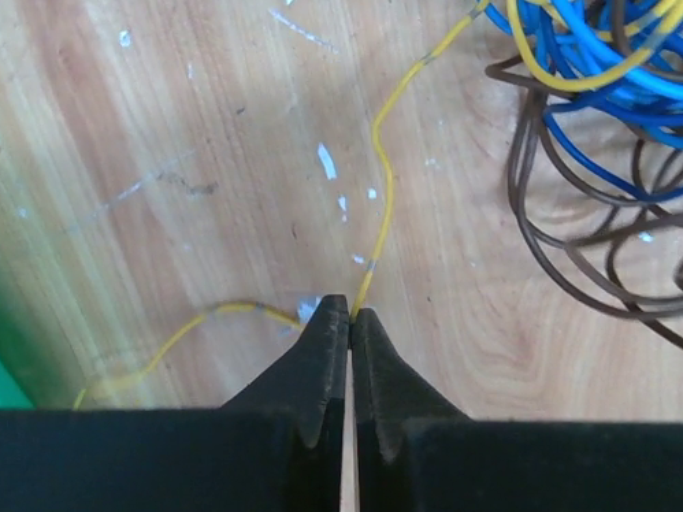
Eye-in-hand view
### How far from the camera would you say the spot at (x=60, y=54) is in cm? A rough figure will do. Say it as you would aloud.
fourteen centimetres

### How far from the camera would you say the spot at (x=117, y=218) is in cm? A rough figure will do. Say it as you would aloud.
sixteen centimetres

### How far from the camera would you say the spot at (x=619, y=181) is in cm? A rough figure will do. Say it as you would aloud.
thirteen centimetres

